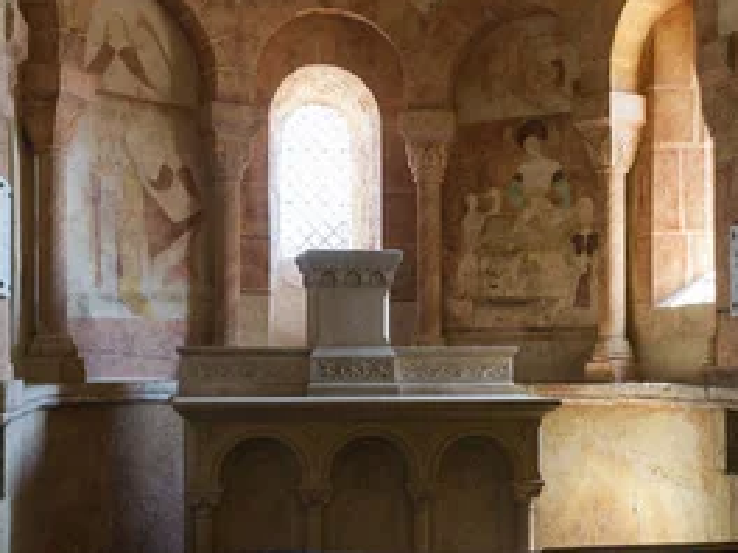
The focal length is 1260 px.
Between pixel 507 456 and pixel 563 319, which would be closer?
pixel 507 456

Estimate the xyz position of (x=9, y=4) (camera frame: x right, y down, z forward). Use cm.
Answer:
(-213, -161, 774)

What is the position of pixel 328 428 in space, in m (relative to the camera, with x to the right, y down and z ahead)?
(-0.23, 0.88, 7.23)

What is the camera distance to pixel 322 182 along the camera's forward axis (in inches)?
446

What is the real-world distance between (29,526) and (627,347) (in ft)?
14.9

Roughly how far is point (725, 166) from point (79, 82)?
470 cm

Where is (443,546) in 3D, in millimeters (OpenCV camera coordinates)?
(443, 1615, 7425)

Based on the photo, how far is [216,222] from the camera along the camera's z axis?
1048cm

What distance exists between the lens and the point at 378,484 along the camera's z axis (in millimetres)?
7407

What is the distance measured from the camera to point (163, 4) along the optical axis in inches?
410

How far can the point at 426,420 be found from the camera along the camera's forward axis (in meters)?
7.25

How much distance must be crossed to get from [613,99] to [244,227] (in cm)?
327

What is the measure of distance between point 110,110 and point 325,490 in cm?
427

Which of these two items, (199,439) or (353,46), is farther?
(353,46)

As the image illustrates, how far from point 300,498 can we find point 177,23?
4.85 m

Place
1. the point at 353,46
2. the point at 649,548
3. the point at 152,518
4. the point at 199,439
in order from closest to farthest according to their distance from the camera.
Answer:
the point at 649,548
the point at 199,439
the point at 152,518
the point at 353,46

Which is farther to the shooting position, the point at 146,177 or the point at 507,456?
the point at 146,177

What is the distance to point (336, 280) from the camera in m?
7.87

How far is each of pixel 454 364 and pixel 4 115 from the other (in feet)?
9.97

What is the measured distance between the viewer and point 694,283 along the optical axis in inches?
370

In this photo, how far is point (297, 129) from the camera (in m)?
11.4

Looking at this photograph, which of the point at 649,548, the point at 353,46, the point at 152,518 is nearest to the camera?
the point at 649,548

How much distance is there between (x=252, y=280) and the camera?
10.7 meters
